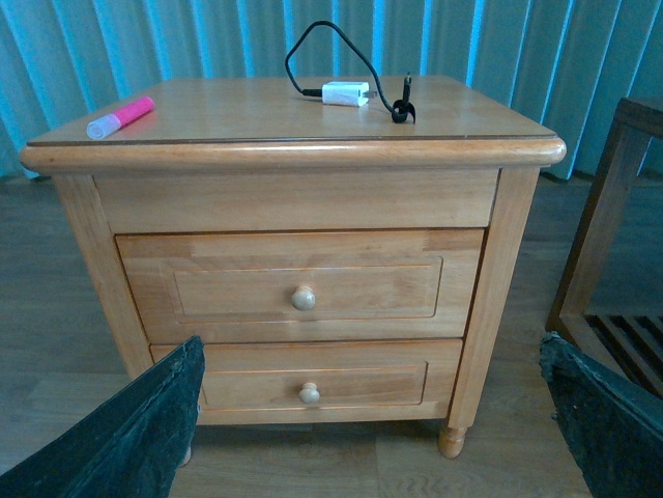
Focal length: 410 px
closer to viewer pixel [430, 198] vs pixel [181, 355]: pixel [181, 355]
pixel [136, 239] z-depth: 41 centimetres
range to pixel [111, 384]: 77 centimetres
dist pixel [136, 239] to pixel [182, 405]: 36 centimetres
